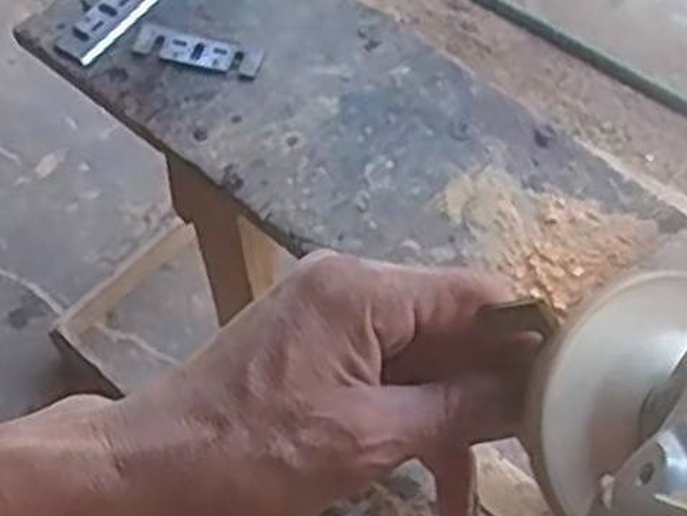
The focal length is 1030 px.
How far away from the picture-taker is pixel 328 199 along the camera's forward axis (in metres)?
0.59

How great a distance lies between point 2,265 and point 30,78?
0.813 feet

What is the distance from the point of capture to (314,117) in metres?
0.62

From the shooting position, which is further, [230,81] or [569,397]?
[230,81]

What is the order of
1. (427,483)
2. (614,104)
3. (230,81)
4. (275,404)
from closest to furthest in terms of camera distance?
(275,404)
(230,81)
(427,483)
(614,104)

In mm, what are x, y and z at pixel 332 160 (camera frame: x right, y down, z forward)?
(-6, -57, 604)

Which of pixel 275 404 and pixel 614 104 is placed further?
pixel 614 104

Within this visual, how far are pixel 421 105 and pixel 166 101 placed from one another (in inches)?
6.09

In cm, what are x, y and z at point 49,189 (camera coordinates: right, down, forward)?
(-31.5, -7.4, 110.1)

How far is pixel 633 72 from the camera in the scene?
1393 millimetres

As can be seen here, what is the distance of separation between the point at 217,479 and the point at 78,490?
1.77 inches

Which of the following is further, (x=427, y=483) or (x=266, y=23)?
(x=427, y=483)

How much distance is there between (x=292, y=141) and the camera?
611mm

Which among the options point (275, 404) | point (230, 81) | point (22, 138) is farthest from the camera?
point (22, 138)

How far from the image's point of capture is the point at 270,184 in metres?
0.59

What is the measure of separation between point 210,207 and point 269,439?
0.36 metres

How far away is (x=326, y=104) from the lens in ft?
2.05

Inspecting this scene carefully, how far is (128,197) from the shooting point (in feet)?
3.57

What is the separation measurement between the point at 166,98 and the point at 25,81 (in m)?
0.61

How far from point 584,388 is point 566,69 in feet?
3.73

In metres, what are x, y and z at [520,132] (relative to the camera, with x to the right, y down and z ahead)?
(0.105, -0.074, 0.614)

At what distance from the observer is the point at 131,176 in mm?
1100

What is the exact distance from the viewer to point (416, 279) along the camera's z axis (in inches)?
13.45
